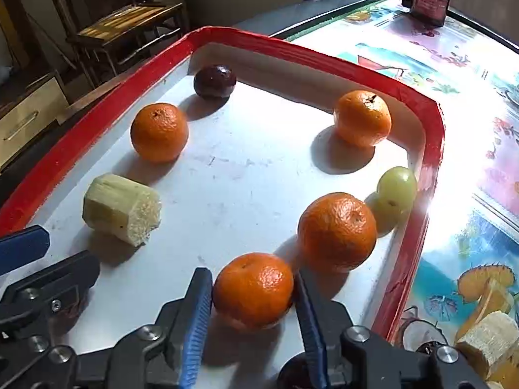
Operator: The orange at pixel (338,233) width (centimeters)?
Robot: About 3.6 centimeters
